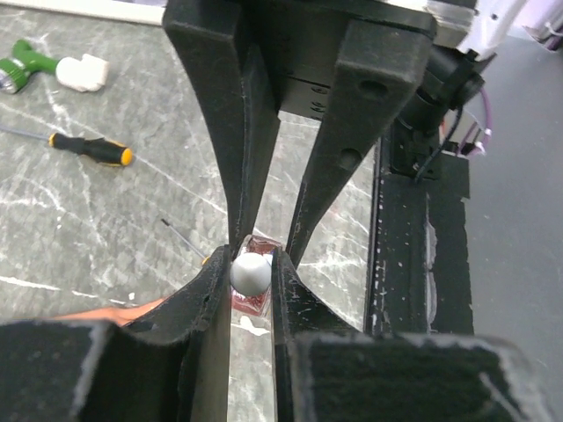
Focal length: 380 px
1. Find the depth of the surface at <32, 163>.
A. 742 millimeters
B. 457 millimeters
B
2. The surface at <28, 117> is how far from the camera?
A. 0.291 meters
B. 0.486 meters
B
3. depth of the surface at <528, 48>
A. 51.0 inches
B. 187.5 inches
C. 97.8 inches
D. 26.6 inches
D
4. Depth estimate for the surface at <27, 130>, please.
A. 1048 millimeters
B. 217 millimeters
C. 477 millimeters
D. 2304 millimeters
C
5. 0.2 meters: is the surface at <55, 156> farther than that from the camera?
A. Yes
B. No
A
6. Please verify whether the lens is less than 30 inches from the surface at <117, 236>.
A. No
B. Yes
B
